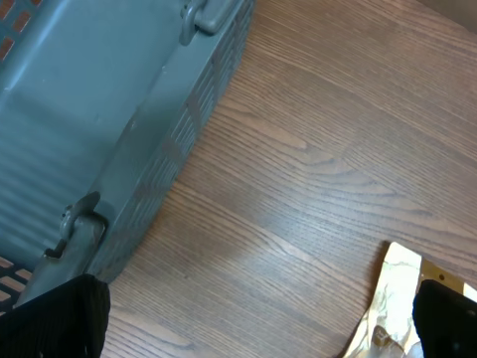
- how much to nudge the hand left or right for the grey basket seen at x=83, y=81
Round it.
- 22 centimeters to the left.
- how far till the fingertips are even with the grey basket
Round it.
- About 34 centimeters.
